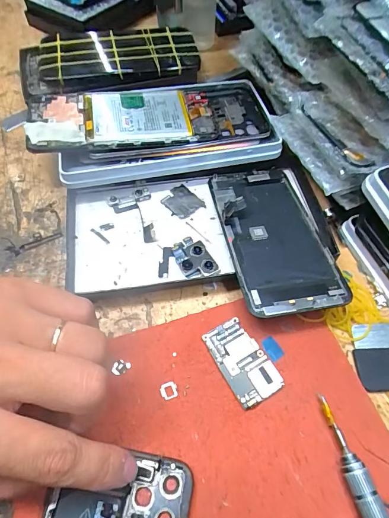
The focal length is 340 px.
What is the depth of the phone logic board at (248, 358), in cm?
21.3
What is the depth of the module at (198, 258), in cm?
25.2
